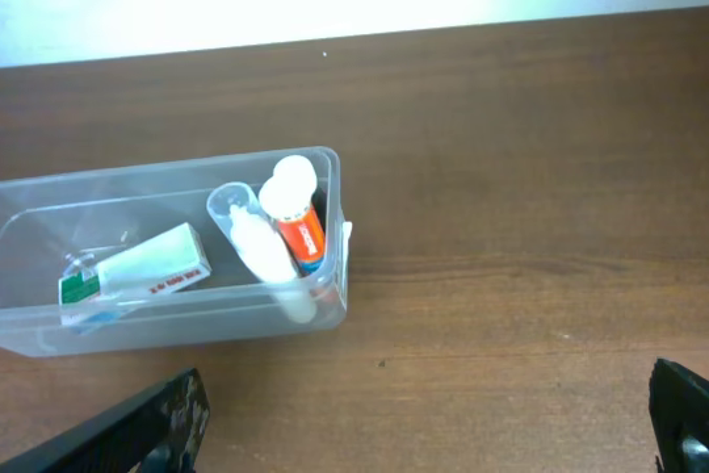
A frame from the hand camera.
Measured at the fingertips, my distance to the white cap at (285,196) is 8.3 in.
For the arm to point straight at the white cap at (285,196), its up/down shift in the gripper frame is 0.8 in down.
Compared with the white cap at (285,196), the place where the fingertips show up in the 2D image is lower.
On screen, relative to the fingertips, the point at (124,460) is lower.
